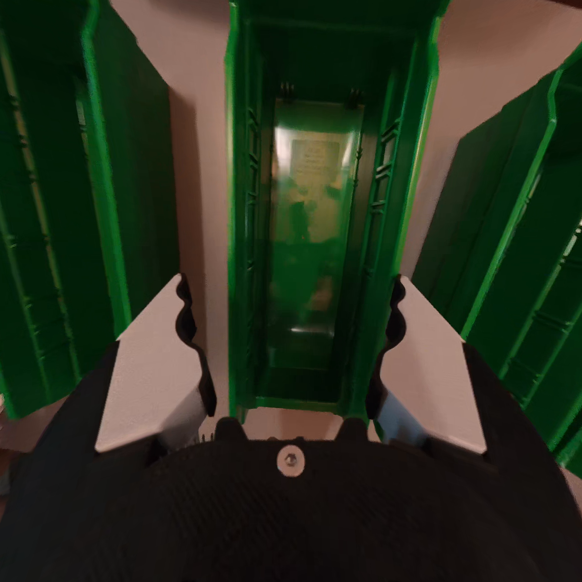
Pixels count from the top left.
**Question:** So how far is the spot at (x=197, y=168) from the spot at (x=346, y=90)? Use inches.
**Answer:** 5.5 inches

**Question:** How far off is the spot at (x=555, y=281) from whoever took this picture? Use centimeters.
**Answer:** 19.5 centimeters

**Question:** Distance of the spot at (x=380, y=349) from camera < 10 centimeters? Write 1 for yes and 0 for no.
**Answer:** 0

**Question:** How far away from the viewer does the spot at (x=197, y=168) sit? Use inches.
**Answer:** 9.0 inches

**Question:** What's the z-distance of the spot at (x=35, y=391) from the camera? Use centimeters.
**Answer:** 20.1 centimeters

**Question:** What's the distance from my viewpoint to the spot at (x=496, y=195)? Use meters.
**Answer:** 0.153 meters

